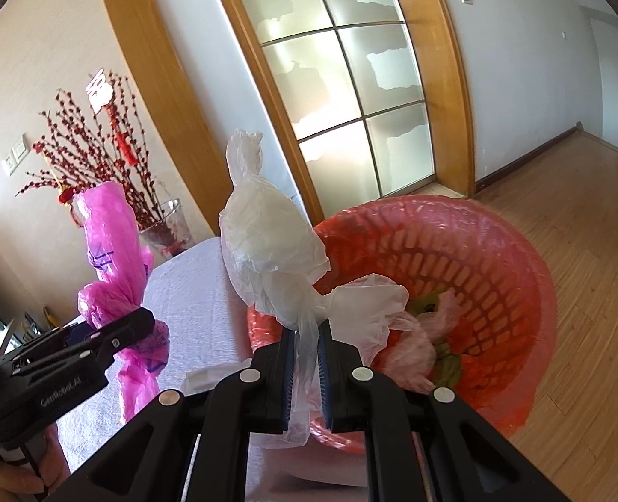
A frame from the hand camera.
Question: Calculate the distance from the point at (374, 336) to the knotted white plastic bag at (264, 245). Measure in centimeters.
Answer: 7.1 cm

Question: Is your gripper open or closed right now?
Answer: The gripper is nearly closed, with its jaws pinching a white plastic bag.

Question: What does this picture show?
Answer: It shows a gripper with a knotted white plastic bag beside a red lined trash basket in a home, while another gripper on the left has a pink plastic bag.

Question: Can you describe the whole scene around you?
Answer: In a room with a wooden floor, a red basket lined with a translucent red bag holds some discarded plastic and green scraps. A knotted white plastic bag is in front of it at the gripper's jaws, and a second gripper on the left has a knotted pink plastic bag. Behind them are a cloth-covered surface, a vase of red-berried branches and a wood-framed door with frosted glass panes.

